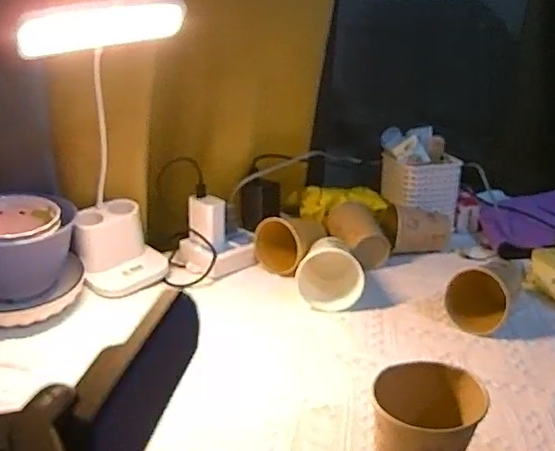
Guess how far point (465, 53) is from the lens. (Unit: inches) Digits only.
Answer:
40.6
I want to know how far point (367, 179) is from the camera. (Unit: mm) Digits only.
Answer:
786
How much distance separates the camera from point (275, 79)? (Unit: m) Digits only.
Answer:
0.609
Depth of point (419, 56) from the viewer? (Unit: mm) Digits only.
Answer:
976
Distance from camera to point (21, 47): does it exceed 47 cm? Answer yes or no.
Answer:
No.
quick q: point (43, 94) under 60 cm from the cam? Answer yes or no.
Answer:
Yes.
